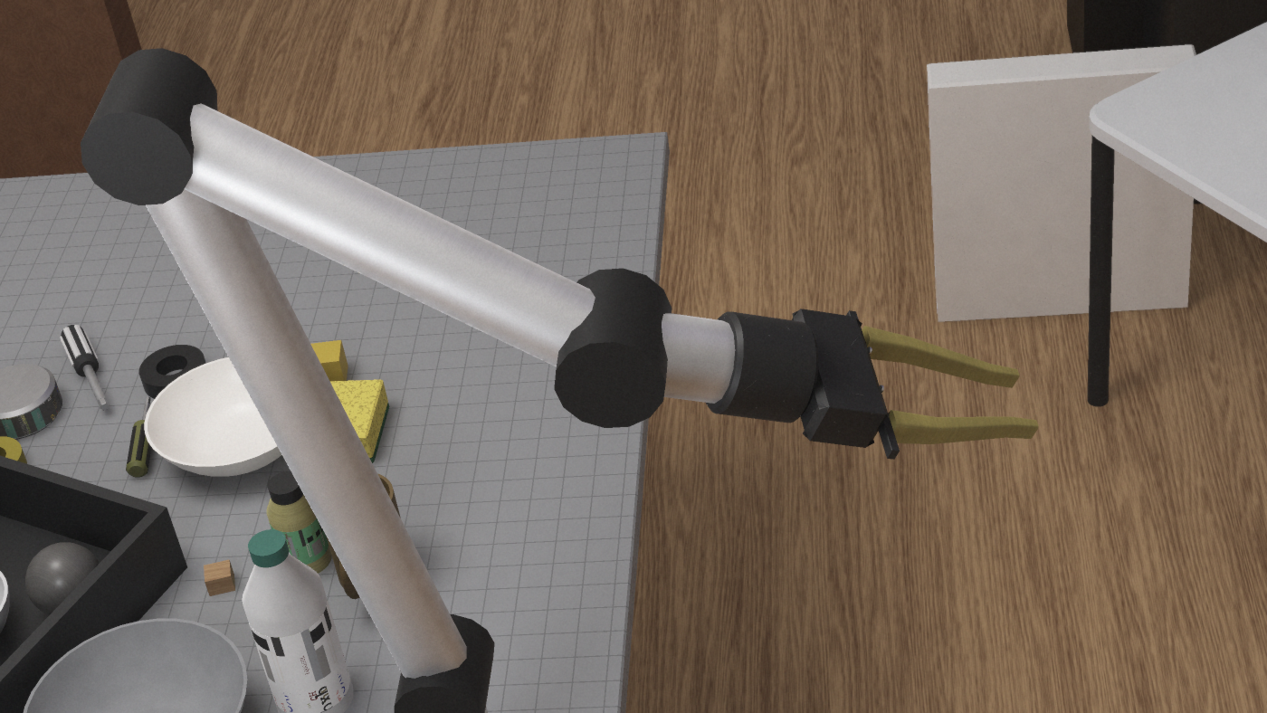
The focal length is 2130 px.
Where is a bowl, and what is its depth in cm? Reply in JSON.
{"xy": [210, 423], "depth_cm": 209.2}
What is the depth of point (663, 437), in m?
2.937
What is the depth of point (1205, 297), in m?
3.035
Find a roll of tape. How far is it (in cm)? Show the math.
Position in the image: (166, 365)
Endpoints: (142, 383), (194, 347)
Size in pixels = √((194 - 142)² + (383 - 347)²) = 63 px
True size ≈ 6.5 cm
Depth = focal length × true size / size in pixels = 2130 × 6.5 / 63 = 219.8 cm
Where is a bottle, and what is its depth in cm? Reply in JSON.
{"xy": [297, 522], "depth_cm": 187.3}
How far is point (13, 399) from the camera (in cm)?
211.3
